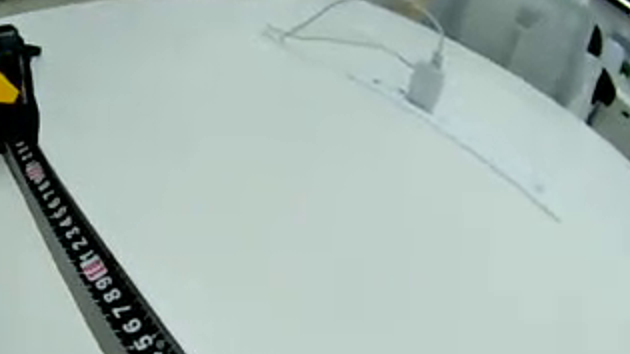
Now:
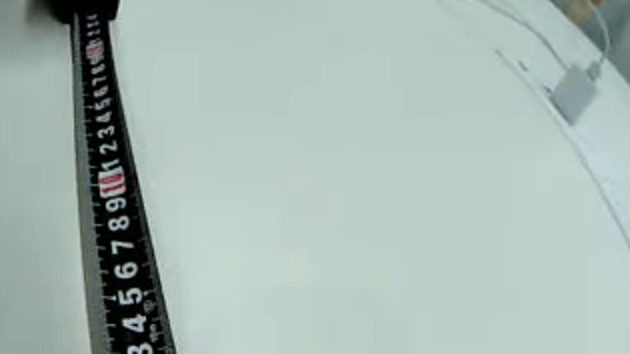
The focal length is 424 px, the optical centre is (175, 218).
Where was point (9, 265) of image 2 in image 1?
[30, 351]
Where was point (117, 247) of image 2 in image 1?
[117, 312]
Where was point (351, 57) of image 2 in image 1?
[233, 122]
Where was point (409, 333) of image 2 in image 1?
[351, 304]
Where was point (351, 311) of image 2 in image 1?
[302, 303]
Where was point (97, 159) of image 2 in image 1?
[73, 254]
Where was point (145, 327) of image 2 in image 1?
out of view
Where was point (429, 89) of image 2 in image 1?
[302, 127]
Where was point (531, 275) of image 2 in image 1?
[431, 234]
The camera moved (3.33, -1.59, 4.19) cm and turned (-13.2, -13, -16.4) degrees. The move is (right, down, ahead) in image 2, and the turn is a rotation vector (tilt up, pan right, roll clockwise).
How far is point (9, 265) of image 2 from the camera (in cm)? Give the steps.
Same point in image 1: (30, 351)
Lens distortion: too large to triangulate
Depth ≈ 15.7 cm
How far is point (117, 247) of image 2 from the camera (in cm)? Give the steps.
Same point in image 1: (117, 312)
Lens distortion: small
Corrected for the turn = (117, 312) rotated by (13.2, 13, 16.4) degrees = (203, 207)
Disparity in x = 203 − 117 = 86 px
Pixels from centre = 203 − 175 = 28 px
Depth = (focal length × move right − pixels from centre × move ahead) / disparity = (424 × 3.33 − 28 × 4.19) / 86 = (1411.92 − 117.32) / 86 = 1294.6 / 86 = 15.1 cm
